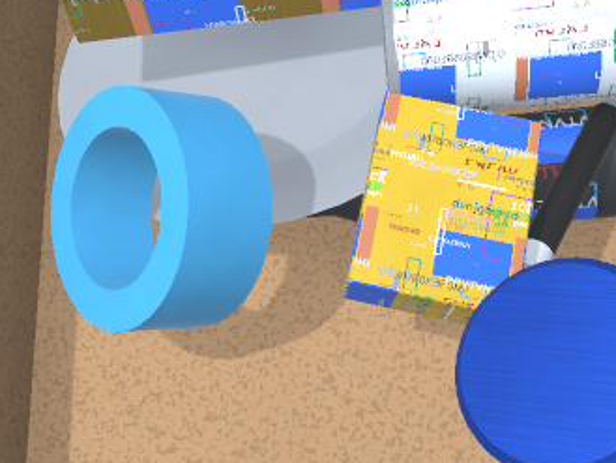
Judging from the image, how far is the spot at [296, 227] from the can at [523, 36]?
A) 34.1 centimetres
B) 18.6 centimetres
Answer:
B
I'd like to know which is nearer the camera: the spot at [182, 42] or the can at [523, 36].
A) the can at [523, 36]
B) the spot at [182, 42]
Answer:
A
The box at [442, 207] is how far from the camera?
A) 329.7 centimetres
B) 44.4 centimetres
C) 86.6 centimetres
D) 169.0 centimetres
Answer:
B
Who's closer to the camera, the spot at [296, 227] or the spot at [322, 207]?
A) the spot at [322, 207]
B) the spot at [296, 227]
Answer:
A
From where this photo was taken, how far away is the spot at [429, 74]?
A) 47.1 centimetres
B) 73.0 centimetres
Answer:
A
